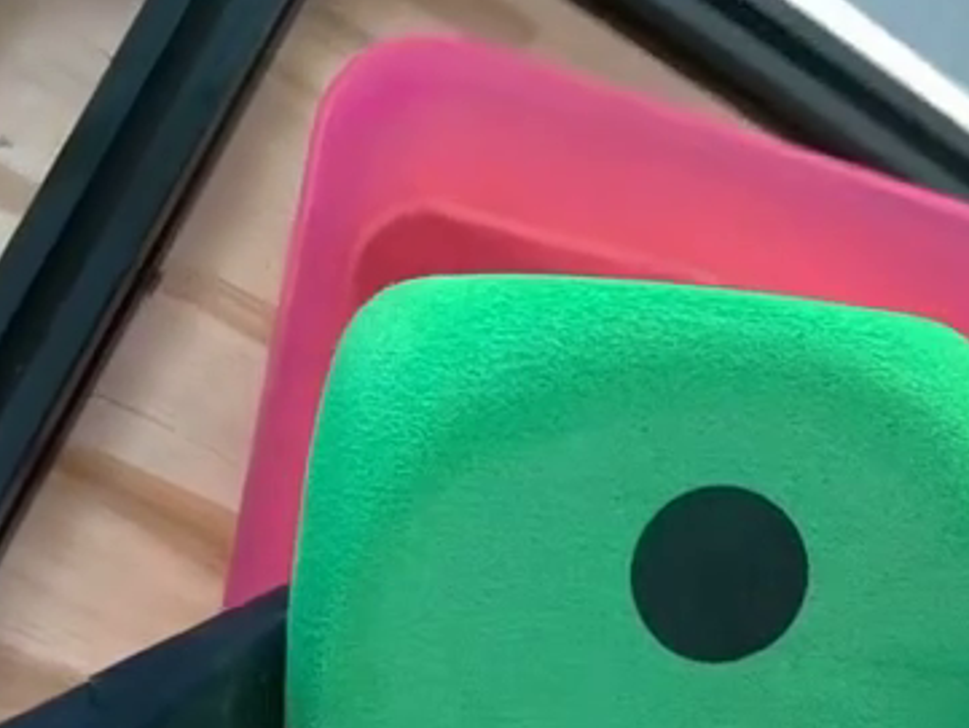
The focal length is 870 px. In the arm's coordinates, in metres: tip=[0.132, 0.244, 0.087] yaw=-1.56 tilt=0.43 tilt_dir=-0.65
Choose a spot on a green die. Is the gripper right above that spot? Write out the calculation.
Green die: pixel (677, 581)
Where the gripper would land: (653, 605)
Gap right in the image ≈ -0.007 m (measured parallel to the ground, though from here the point appears right of the landing spot)
Gap up in the image ≈ 0.008 m
Image right, in the arm's axes = (cos(yaw), sin(yaw)) = (cos(-1.56), sin(-1.56)) = (0.011, -1.000)
Image up, in the arm's axes = (-sin(yaw), cos(yaw)) = (1.000, 0.011)
Move = gap right * image right + gap up * image up = -0.007 * (0.011, -1.000) + 0.008 * (1.000, 0.011) = (0.008, 0.007) m
Goal = tip + move = (0.132, 0.244) + (0.008, 0.007) = (0.140, 0.251) m
Distance to move = sqrt(0.008^2 + 0.007^2) = 0.011 m
Lined up (within 0.02 m)? 0.011 < 0.02, so yes
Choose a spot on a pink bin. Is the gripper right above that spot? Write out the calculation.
Pink bin: pixel (497, 165)
Where the gripper would land: (653, 605)
Gap right in the image ≈ -0.004 m
Gap up in the image ≈ 0.081 m
Image right, in the arm's axes = (cos(yaw), sin(yaw)) = (cos(-1.56), sin(-1.56)) = (0.011, -1.000)
Image up, in the arm's axes = (-sin(yaw), cos(yaw)) = (1.000, 0.011)
Move = gap right * image right + gap up * image up = -0.004 * (0.011, -1.000) + 0.081 * (1.000, 0.011) = (0.081, 0.005) m
Goal = tip + move = (0.132, 0.244) + (0.081, 0.005) = (0.213, 0.249) m
Distance to move = sqrt(0.081^2 + 0.005^2) = 0.081 m
Lined up (within 0.02 m)? 0.081 >= 0.02, so no
